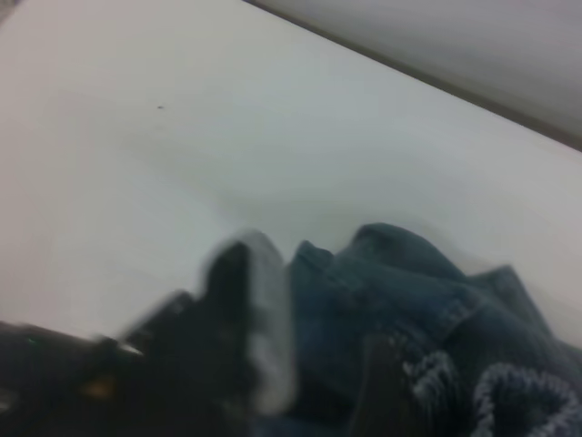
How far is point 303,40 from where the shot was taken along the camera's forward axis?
22.78 inches

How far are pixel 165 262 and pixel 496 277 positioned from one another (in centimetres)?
30.0

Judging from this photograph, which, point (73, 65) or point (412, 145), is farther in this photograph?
point (73, 65)

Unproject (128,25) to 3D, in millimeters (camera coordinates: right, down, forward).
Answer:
(-195, -245, 693)

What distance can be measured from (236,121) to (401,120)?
0.559 ft

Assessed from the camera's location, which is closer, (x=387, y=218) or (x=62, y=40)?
(x=387, y=218)

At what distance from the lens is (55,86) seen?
70.0cm

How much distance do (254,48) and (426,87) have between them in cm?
19.9

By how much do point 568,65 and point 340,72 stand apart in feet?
0.657

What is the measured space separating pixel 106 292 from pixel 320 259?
22.6 cm

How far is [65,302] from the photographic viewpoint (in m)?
0.565

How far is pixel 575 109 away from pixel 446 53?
124 millimetres

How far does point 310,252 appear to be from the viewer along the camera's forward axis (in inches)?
18.76

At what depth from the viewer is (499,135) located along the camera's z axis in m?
0.461

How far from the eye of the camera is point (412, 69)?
21.70 inches

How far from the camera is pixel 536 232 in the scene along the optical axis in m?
0.420

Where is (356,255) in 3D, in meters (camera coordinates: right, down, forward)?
(0.059, 0.026, 0.456)

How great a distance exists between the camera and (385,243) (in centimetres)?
45.1

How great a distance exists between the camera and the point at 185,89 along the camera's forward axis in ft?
2.017

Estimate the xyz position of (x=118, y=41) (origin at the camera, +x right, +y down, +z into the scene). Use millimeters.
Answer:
(-206, -224, 688)
